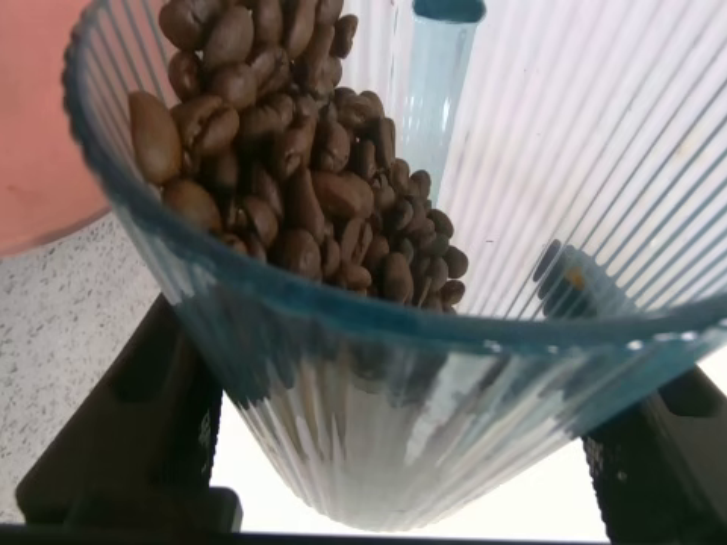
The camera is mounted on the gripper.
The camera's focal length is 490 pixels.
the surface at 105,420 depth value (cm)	7.2
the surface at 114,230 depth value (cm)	23.4
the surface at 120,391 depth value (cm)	7.7
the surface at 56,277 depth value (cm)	20.1
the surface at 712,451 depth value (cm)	7.3
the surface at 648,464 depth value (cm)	7.7
